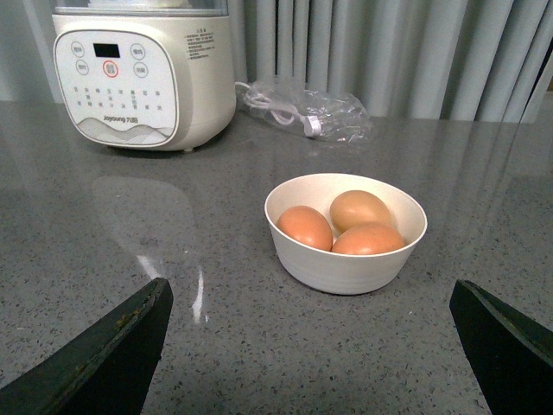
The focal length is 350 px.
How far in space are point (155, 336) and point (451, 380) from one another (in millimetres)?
173

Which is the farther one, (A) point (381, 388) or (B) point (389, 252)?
(B) point (389, 252)

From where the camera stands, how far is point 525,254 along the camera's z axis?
290mm

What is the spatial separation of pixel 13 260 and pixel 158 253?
11.4 cm

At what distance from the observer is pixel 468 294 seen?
91mm

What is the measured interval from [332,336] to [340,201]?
0.11 metres

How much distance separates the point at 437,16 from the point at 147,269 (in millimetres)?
609

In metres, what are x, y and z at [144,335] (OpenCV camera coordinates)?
(-0.033, 0.031, 0.085)

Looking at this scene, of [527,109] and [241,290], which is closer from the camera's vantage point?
[241,290]

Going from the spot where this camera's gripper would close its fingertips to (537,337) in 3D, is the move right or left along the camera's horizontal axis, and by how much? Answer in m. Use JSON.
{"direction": "right", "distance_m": 0.048}

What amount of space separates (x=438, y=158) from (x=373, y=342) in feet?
1.15

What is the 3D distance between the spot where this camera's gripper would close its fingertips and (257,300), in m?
0.15

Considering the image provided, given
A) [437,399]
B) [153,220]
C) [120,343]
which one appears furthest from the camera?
[153,220]

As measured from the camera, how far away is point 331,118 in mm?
523

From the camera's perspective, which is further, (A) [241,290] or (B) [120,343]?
(A) [241,290]

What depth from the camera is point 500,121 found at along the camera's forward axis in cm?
64.9

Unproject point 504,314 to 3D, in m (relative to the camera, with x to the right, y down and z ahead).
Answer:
(0.054, 0.024, 0.081)

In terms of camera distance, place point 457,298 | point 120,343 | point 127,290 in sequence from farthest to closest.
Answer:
point 127,290
point 457,298
point 120,343

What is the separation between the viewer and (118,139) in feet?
1.42

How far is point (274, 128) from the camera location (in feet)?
1.89

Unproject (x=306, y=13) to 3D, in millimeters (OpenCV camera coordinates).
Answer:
(49, -336, 577)

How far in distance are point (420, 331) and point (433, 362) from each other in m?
0.02

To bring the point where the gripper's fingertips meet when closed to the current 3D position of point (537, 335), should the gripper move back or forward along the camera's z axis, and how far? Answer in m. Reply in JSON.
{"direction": "back", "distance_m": 0.027}

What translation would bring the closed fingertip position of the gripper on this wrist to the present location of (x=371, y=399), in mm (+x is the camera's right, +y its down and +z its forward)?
(42, 76, 80)

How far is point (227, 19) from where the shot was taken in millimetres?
463

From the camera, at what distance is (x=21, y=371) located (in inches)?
7.51

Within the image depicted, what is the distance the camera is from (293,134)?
552 mm
